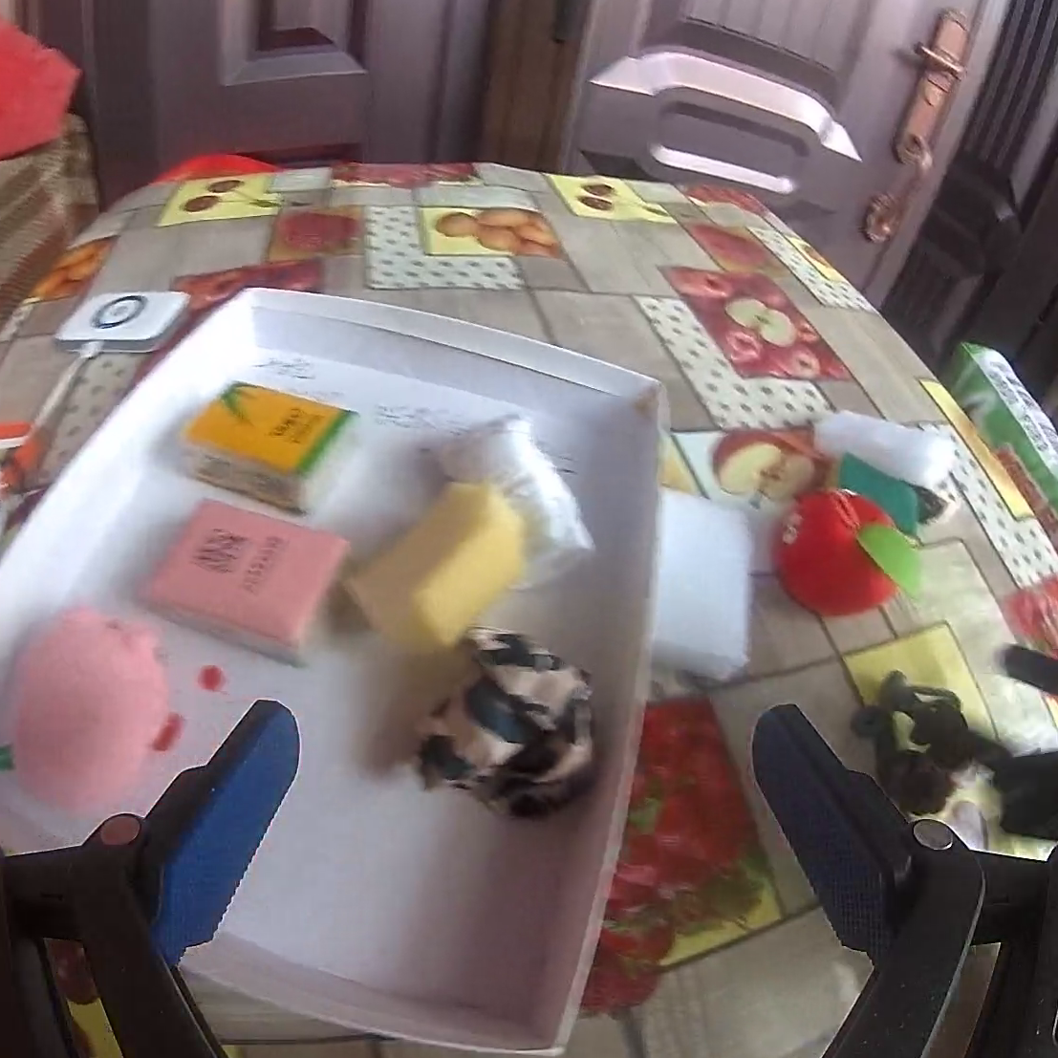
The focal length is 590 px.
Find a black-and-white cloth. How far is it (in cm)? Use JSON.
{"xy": [507, 727], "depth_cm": 18.8}
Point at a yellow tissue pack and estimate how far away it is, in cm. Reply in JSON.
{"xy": [271, 436], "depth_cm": 24.5}
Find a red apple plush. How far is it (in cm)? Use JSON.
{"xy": [838, 552], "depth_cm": 25.2}
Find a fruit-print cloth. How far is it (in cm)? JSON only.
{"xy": [724, 333], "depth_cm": 42.8}
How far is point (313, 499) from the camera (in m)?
0.256
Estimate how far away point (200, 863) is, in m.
0.068
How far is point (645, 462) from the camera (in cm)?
27.6
